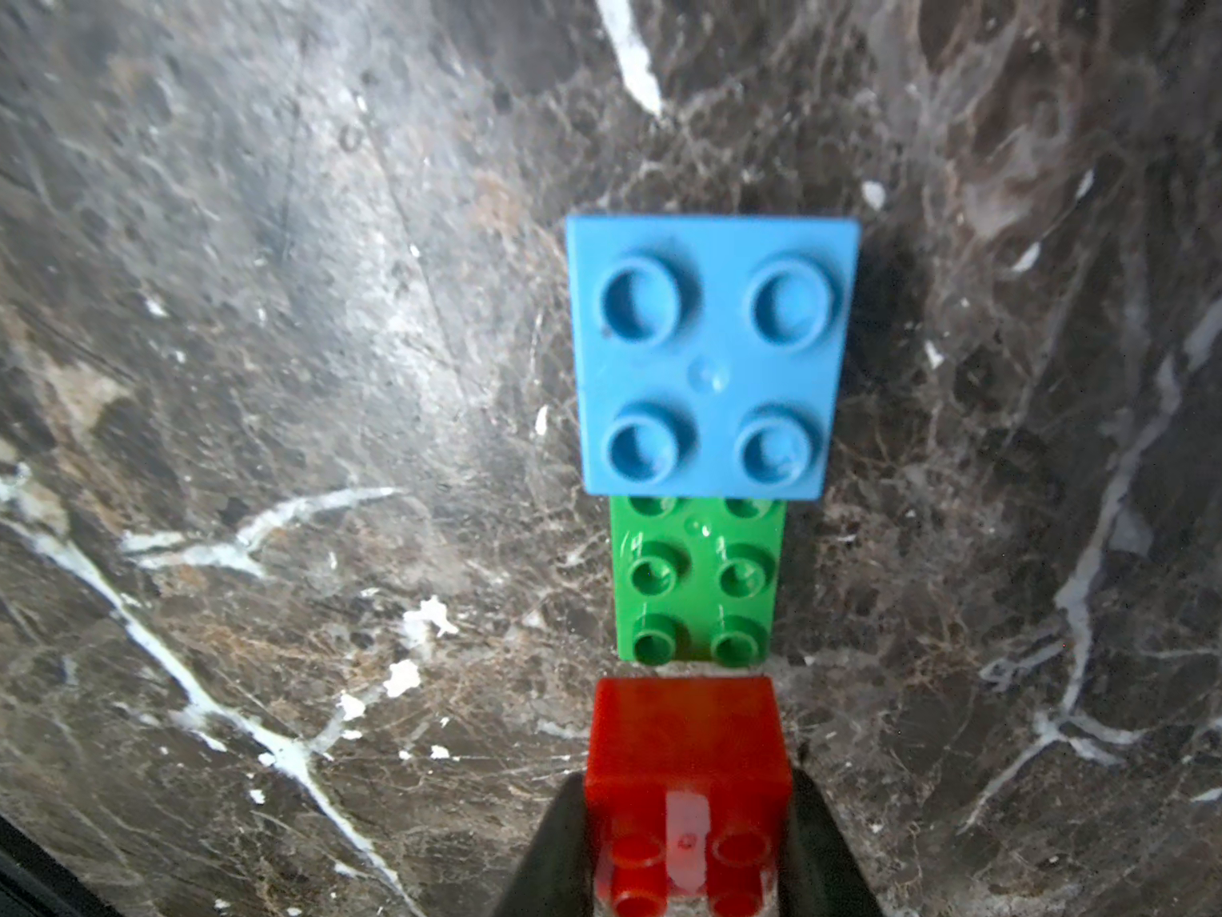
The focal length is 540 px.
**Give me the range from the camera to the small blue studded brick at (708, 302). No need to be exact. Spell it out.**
six centimetres

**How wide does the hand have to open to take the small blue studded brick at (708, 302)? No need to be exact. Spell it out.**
three centimetres

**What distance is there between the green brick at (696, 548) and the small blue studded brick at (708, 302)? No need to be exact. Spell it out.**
five centimetres

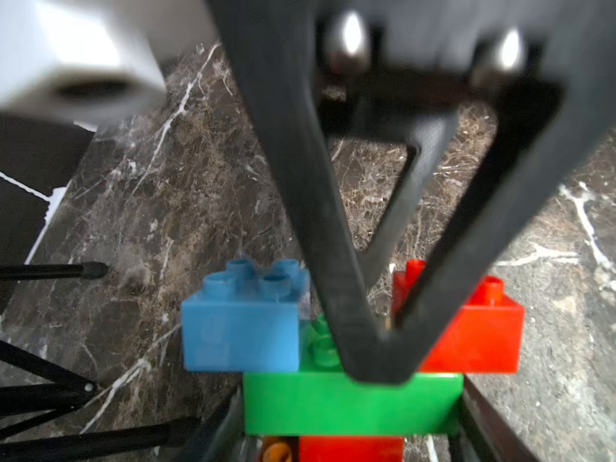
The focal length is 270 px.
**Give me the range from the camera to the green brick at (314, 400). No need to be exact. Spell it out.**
eight centimetres

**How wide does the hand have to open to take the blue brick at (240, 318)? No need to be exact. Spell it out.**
three centimetres

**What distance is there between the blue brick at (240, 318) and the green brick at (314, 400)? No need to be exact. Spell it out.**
three centimetres

